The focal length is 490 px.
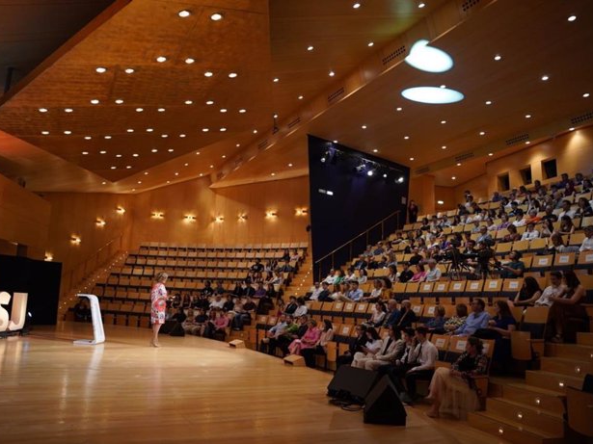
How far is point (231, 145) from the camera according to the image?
49.4 ft

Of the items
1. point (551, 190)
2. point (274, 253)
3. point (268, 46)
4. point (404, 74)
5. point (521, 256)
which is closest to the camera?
point (268, 46)

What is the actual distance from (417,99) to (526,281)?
6.10m

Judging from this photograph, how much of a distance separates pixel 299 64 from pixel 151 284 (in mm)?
9071

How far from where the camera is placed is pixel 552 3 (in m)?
7.69

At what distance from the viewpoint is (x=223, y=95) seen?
7.23 metres

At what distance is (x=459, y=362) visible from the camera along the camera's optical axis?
478 cm

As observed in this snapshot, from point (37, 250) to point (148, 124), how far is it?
22.6 feet

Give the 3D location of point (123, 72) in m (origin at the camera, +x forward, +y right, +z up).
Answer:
(6.15, -2.19, 1.90)

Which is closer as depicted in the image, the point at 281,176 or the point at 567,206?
the point at 567,206

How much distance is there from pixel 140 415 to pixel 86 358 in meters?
3.19

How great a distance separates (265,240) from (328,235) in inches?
186

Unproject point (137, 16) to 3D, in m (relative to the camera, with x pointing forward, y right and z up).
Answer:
(4.89, -1.60, 2.07)

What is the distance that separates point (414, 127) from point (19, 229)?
34.2ft

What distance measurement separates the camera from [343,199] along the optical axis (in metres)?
15.0

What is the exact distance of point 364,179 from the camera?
51.4 feet

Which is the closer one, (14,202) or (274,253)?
(14,202)

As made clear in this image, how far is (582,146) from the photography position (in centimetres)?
1420

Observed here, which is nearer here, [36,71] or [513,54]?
[36,71]

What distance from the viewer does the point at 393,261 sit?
11382mm

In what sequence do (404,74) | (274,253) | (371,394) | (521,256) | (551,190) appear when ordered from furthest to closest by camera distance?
(274,253)
(551,190)
(404,74)
(521,256)
(371,394)

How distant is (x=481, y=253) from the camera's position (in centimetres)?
733

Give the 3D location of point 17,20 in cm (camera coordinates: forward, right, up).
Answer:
(643, -371, 268)
